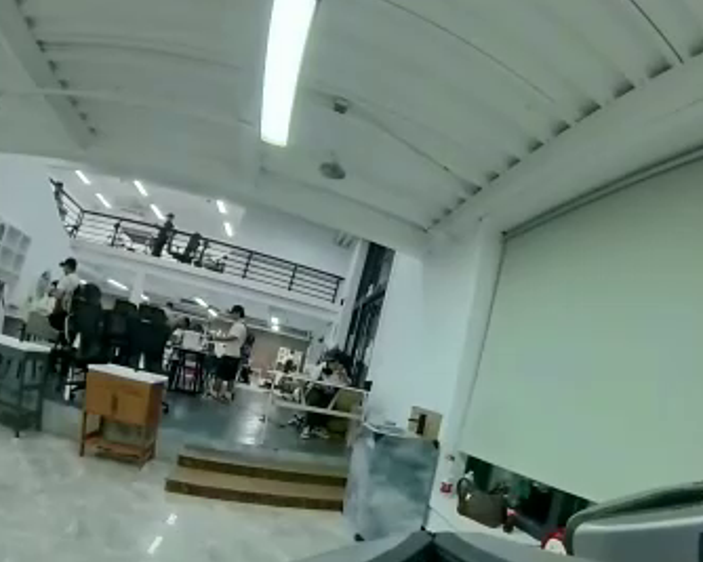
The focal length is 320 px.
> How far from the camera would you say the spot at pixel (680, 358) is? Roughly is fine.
86 cm
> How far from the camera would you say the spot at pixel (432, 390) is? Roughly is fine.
239 cm
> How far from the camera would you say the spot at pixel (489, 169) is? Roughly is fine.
234 cm
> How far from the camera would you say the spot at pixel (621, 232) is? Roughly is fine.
140 cm
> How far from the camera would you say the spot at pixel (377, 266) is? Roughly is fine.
517 cm
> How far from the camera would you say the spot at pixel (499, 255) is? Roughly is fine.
243 cm
